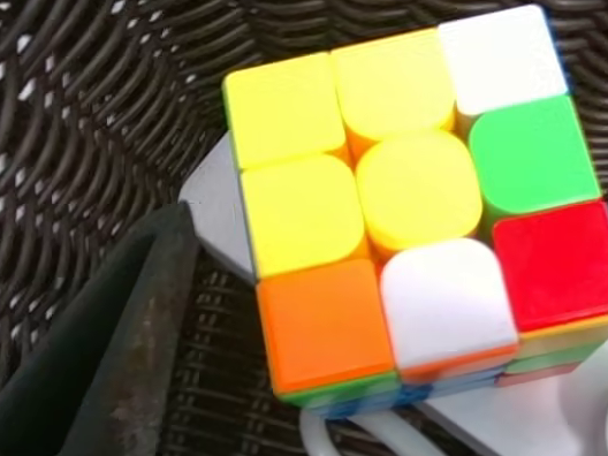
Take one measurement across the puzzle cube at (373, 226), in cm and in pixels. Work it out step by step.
True size ~ 5.5 cm
Opposite edges: (252, 252), (594, 179)
Size in pixels = sqrt((594 - 252)**2 + (252 - 179)**2) = 350 px
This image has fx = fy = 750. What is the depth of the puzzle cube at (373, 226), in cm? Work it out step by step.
Distance from the camera = focal length * true size / size in pixels = 750 * 5.5 / 350 = 11.8 cm
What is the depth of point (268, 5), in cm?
17.3
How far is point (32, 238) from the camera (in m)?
0.149
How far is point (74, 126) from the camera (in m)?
0.153
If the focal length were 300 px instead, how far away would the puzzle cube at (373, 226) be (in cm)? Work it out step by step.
Distance from the camera = focal length * true size / size in pixels = 300 * 5.5 / 350 = 4.7 cm
